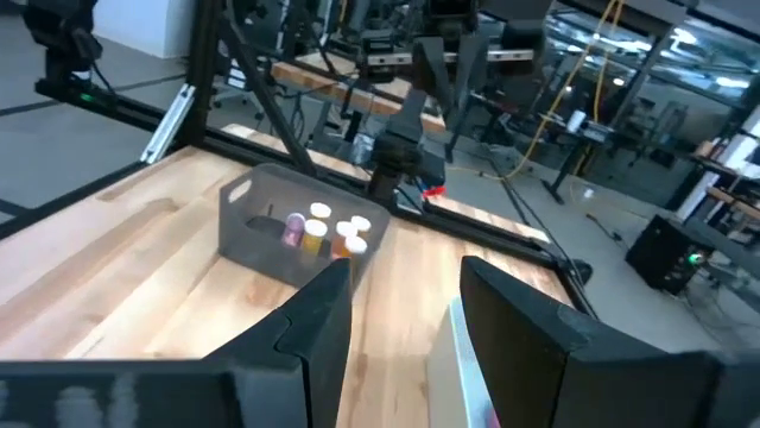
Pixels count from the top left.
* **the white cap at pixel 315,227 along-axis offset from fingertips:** 33.2cm.
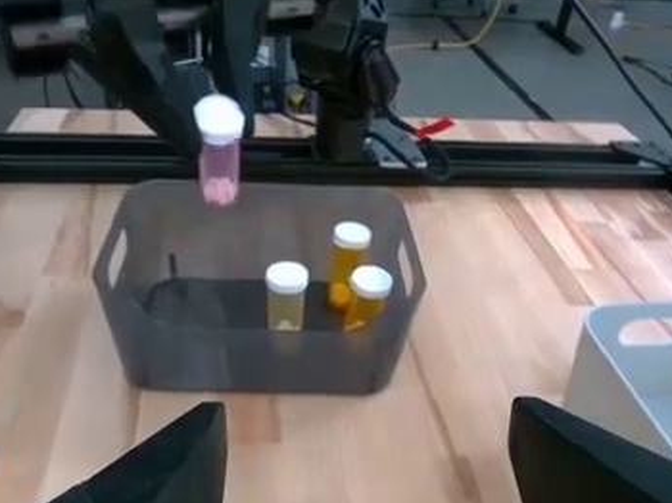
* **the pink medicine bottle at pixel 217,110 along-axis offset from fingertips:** 23.7cm.
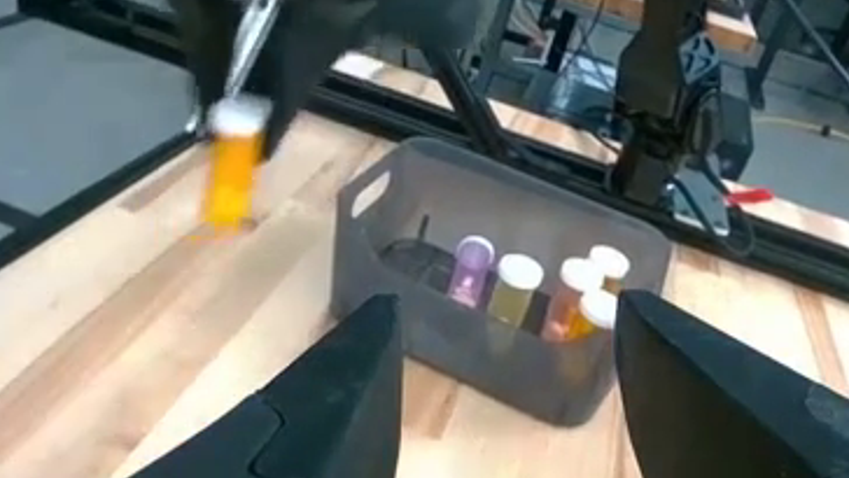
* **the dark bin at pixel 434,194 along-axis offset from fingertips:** 41.1cm.
